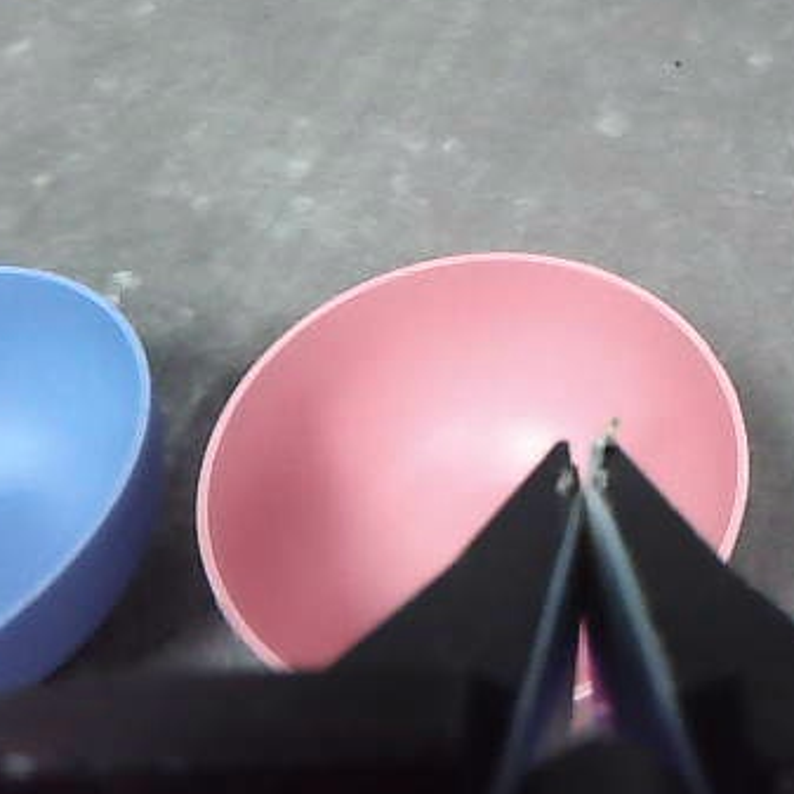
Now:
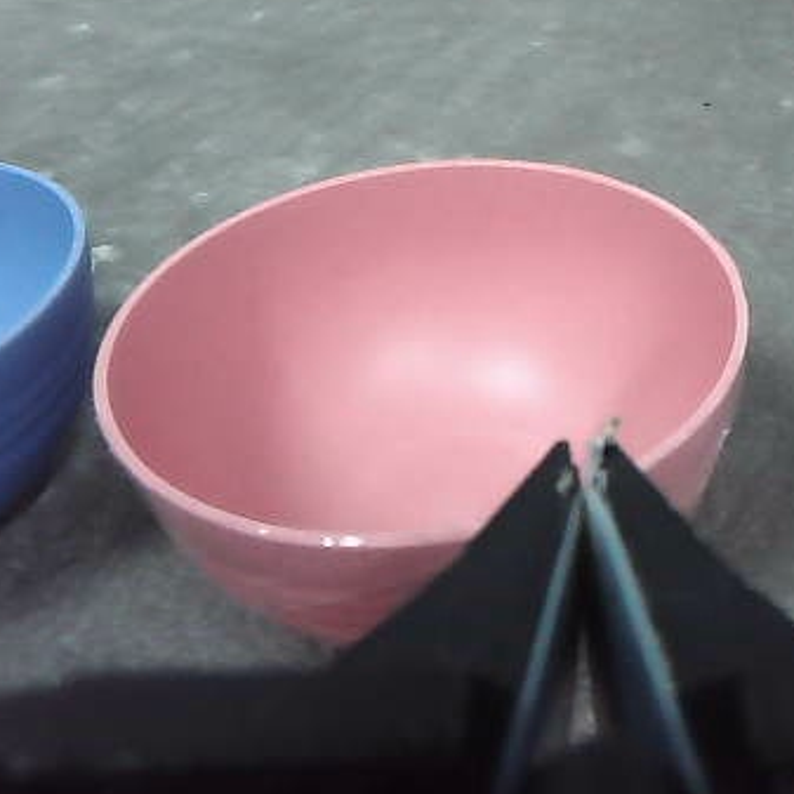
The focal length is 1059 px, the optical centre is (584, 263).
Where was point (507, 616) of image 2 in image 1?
on the gripper
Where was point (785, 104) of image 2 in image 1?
[753, 62]
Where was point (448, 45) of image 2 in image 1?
out of view
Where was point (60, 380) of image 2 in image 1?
[148, 500]
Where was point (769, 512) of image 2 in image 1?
[758, 546]
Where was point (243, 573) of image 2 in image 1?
hidden
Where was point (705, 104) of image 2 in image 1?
[677, 64]
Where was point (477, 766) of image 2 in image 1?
on the gripper
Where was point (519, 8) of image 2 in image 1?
out of view
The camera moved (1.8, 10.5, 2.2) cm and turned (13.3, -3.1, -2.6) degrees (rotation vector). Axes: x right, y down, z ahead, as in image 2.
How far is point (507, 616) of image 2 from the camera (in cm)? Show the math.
Same point in image 1: it moves with the camera, so can't triangulate
Depth by eye ≈ 8.7 cm
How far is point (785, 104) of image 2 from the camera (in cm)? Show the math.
Same point in image 1: (753, 62)
Lens distortion: small
Corrected for the turn = (753, 62) rotated by (-13.3, 3.1, 2.6) degrees = (813, 319)
Shift in y = 319 - 104 = 215 px
Pixels from centre = 319 - 263 = 56 px
Depth = (focal length × move down - pixels from centre × move ahead) / shift = (1059 × 10.5 - 56 × 2.2) / 215 = (11119.5 - 123.2) / 215 = 10996.3 / 215 = 51.1 cm
